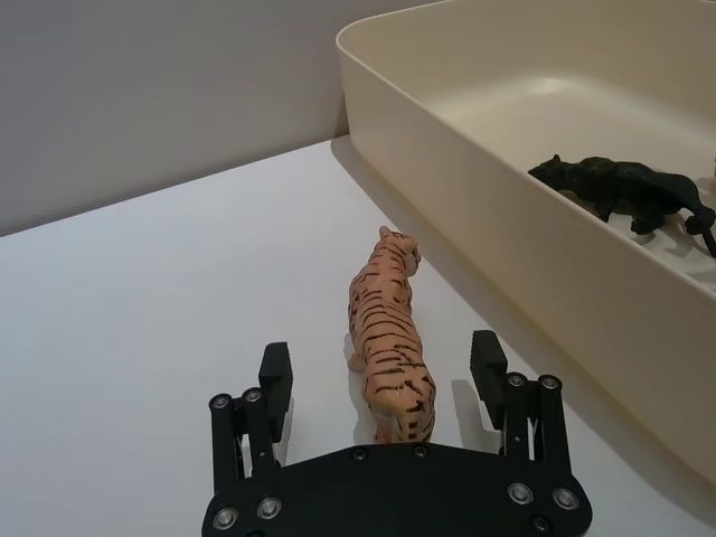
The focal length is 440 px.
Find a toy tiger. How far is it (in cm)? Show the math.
Location: (387, 337)
Endpoints: (350, 340), (418, 332)
Span in the image = sqrt((418 - 350)^2 + (340 - 332)^2) = 68 px
True span: about 2.4 cm
Depth = focal length * true span / span in the image = 440 * 2.4 / 68 = 15.5 cm
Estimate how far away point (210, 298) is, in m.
0.214
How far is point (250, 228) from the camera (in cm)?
25.0
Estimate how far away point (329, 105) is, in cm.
32.0
